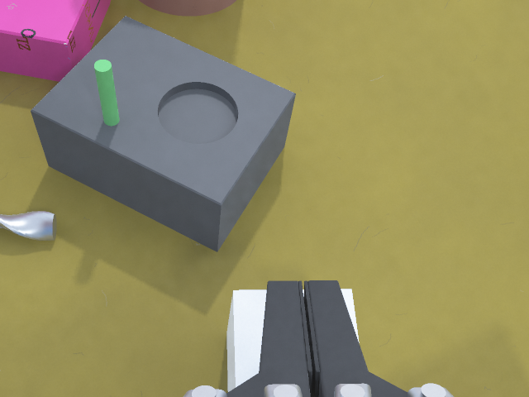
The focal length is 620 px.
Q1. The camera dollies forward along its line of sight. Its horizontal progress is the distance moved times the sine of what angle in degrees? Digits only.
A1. 33

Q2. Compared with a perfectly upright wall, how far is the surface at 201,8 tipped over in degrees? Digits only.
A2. 2

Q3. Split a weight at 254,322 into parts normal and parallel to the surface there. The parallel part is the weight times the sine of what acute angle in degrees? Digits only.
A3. 0

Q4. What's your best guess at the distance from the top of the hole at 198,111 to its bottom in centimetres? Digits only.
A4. 0.4

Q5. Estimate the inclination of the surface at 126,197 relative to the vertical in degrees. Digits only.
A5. 0

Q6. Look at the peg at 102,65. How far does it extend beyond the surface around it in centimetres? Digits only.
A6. 2.7

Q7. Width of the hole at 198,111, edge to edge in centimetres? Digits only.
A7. 2.9

